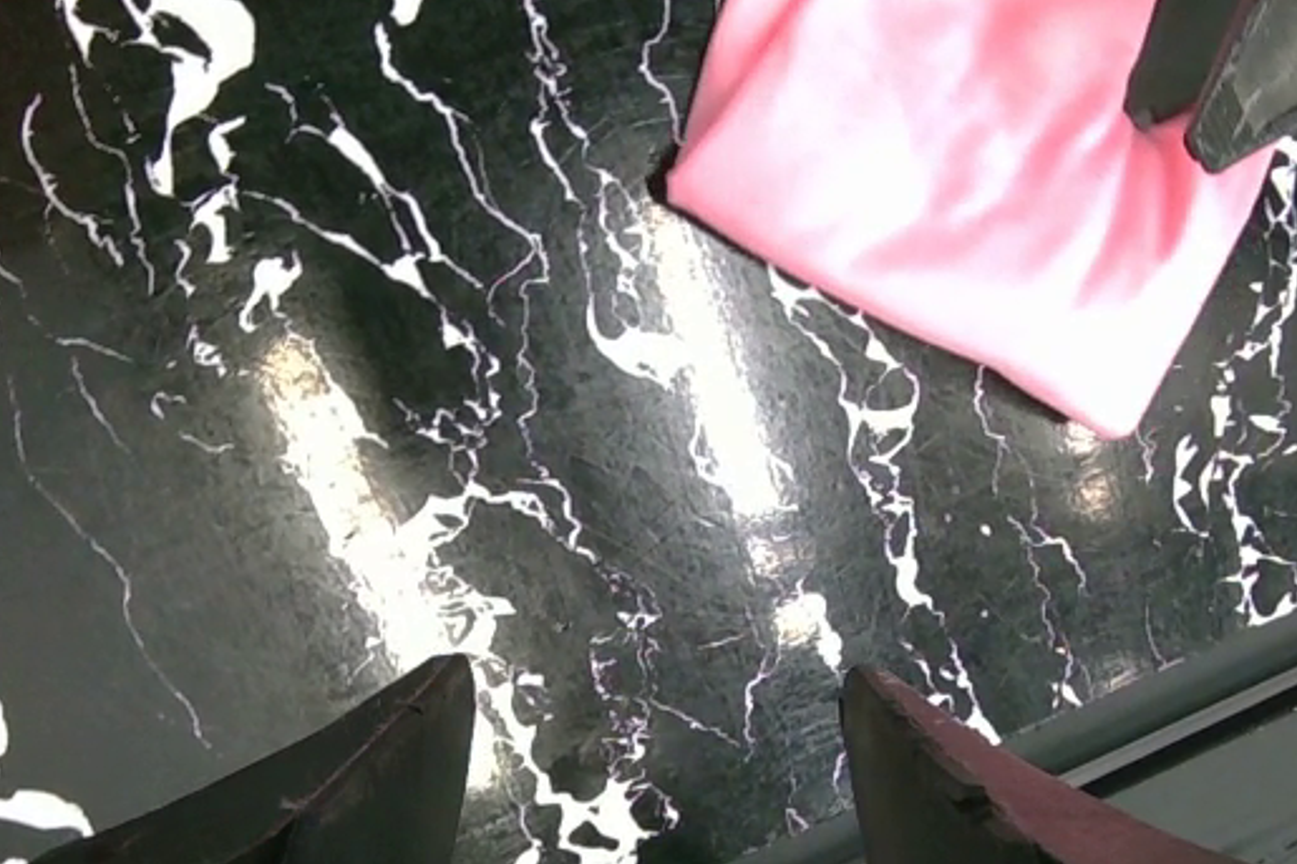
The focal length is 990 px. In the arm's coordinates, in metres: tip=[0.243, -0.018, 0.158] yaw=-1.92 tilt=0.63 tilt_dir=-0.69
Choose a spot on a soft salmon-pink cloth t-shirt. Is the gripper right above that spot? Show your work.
Soft salmon-pink cloth t-shirt: at (910, 132)
Spot straight below the gripper: (545, 487)
Error right in the image ≈ 0.099 m
Error up in the image ≈ 0.099 m
Image right, in the arm's axes = (cos(yaw), sin(yaw)) = (cos(-1.92), sin(-1.92)) = (-0.342, -0.940)
Image up, in the arm's axes = (-sin(yaw), cos(yaw)) = (0.940, -0.342)
Move = error right × image right + error up × image up = 0.099 × (-0.342, -0.940) + 0.099 × (0.940, -0.342) = (0.059, -0.127) m
New position = tip + move = (0.243, -0.018) + (0.059, -0.127) = (0.302, -0.145) m
Distance to move = √(0.059² + (-0.127)²) = 0.140 m
Lined up (within 0.02 m)? 0.140 ≥ 0.02, so no
